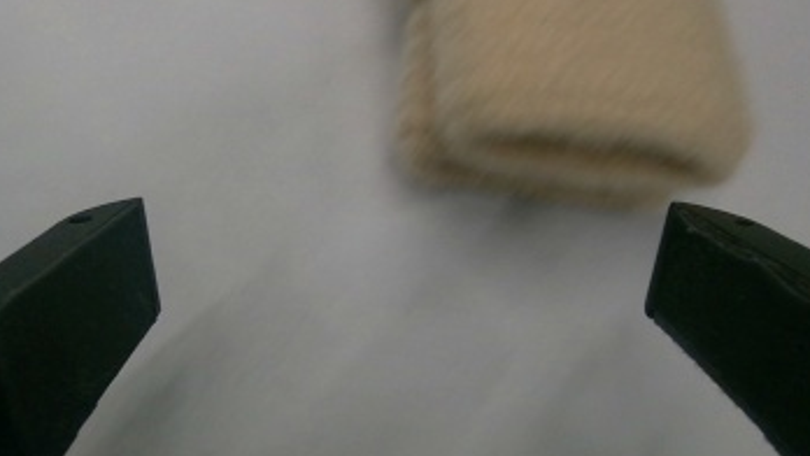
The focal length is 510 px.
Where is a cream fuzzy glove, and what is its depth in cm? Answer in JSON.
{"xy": [573, 103], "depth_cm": 10.6}
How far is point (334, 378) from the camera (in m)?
0.12
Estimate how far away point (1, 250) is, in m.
0.12
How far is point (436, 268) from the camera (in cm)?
13.0
